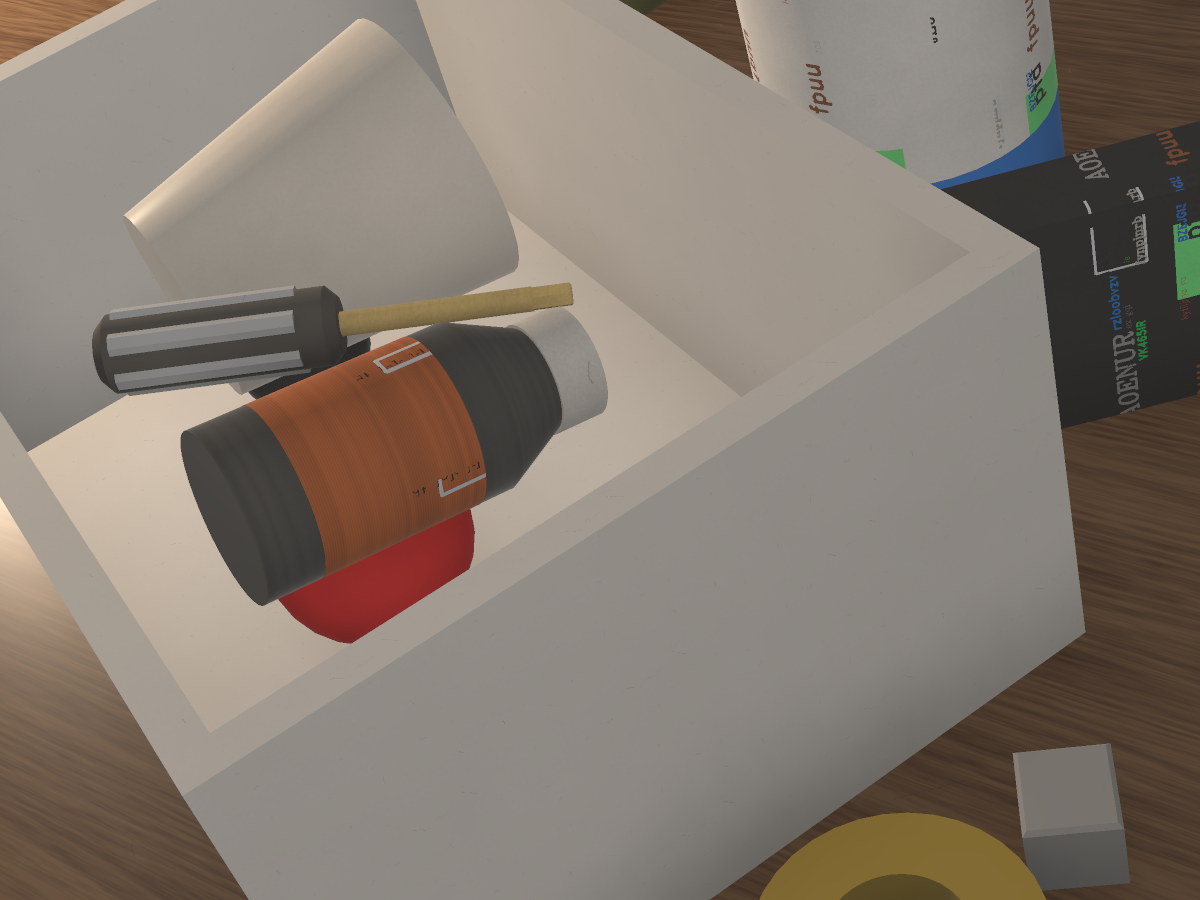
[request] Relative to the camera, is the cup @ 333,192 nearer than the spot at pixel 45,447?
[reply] yep
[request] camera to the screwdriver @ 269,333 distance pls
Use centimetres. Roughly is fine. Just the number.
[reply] 48
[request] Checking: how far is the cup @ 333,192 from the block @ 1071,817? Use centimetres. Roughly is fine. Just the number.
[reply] 25
